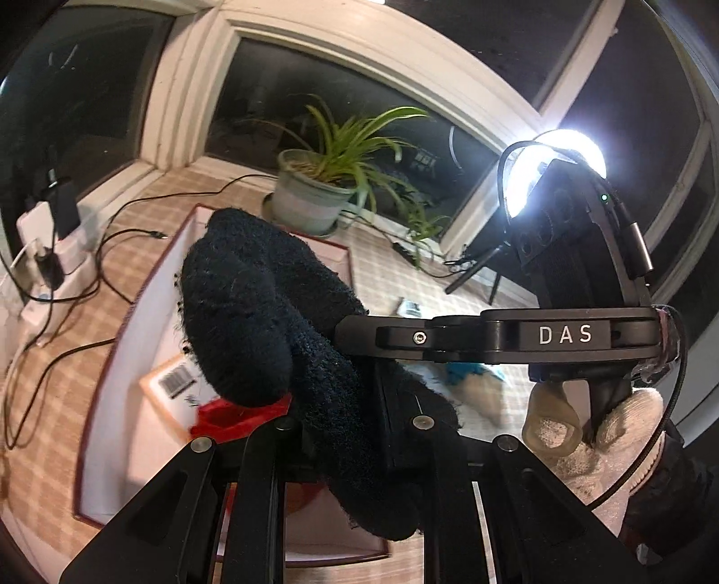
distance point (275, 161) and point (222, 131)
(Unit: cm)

Estimated: 14.3 cm.

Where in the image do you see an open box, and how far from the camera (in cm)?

(130, 342), 15.5 cm

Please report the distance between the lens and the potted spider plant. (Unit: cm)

Around 40.7 cm.

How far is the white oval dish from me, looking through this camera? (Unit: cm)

I don't see any white oval dish in this image.

